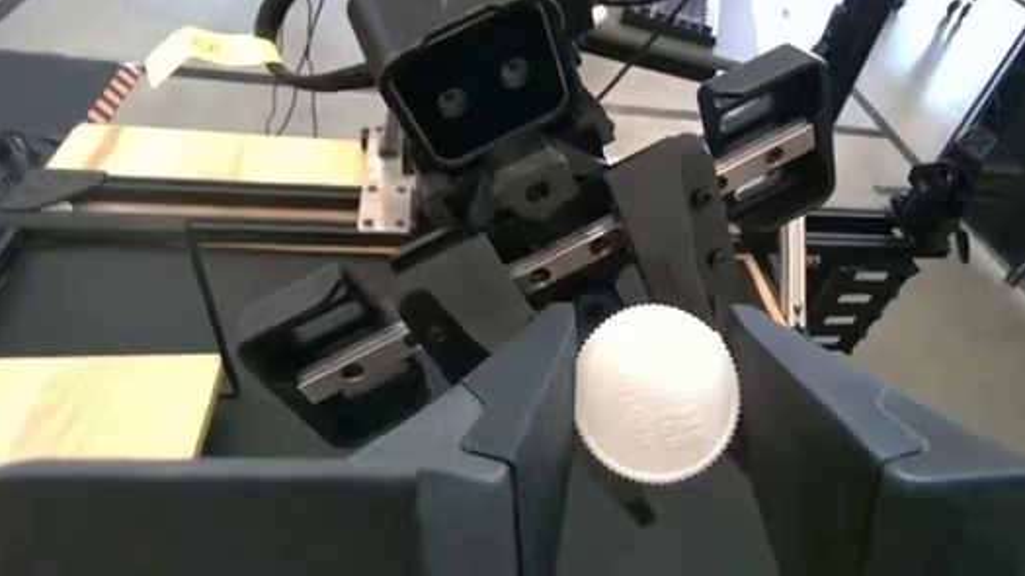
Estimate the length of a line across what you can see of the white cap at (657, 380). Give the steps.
Real size ≈ 2.5 cm
Opposite edges: (657, 305), (657, 483)
Size in the image = 483 - 305 = 178 px
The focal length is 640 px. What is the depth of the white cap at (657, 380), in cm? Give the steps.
Distance = focal length × real size / size in the image = 640 × 2.5 / 178 = 9.0 cm
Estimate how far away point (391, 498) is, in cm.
3.6
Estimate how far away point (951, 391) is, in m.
1.731
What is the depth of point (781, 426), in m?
0.081
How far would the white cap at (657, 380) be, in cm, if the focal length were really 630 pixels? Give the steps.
Distance = focal length × real size / size in the image = 630 × 2.5 / 178 = 8.8 cm
